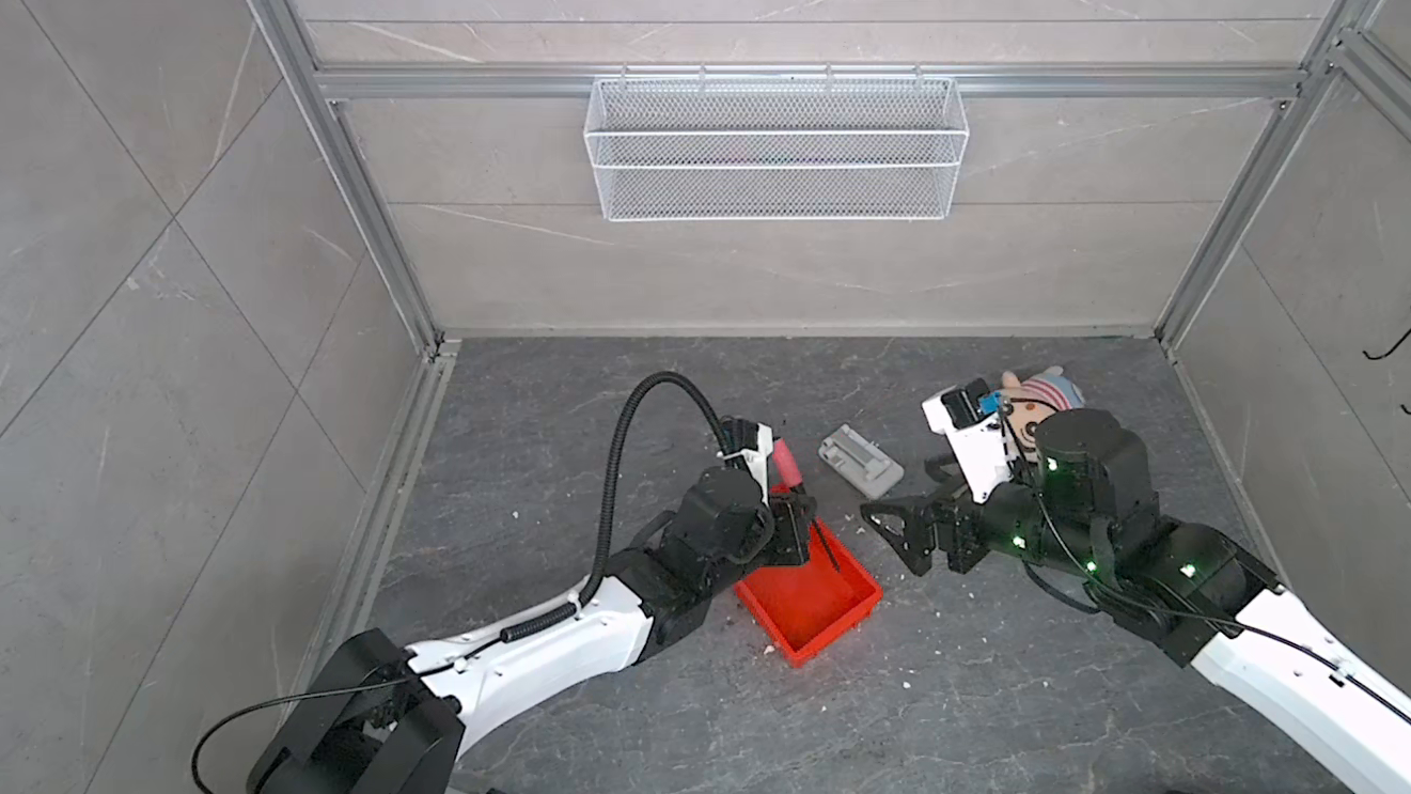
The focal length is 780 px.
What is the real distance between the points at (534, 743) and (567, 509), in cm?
29.9
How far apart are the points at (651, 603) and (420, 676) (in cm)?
18.2
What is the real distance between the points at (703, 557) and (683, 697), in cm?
31.3
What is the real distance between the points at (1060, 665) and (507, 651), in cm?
66.0
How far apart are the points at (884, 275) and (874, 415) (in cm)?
22.2
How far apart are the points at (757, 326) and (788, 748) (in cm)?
65.6
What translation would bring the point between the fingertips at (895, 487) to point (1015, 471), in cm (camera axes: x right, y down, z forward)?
9.3, -1.9, -5.1
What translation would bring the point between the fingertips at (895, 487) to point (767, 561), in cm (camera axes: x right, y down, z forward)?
-11.8, 7.6, 3.8
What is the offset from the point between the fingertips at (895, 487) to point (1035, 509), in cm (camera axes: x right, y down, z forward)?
8.7, 0.3, -12.0
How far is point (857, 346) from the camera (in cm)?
122.9
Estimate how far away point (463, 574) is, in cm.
96.8
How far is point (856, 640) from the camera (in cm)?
91.8
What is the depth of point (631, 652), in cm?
59.3
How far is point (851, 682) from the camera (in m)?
0.887
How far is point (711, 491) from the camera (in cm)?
64.8
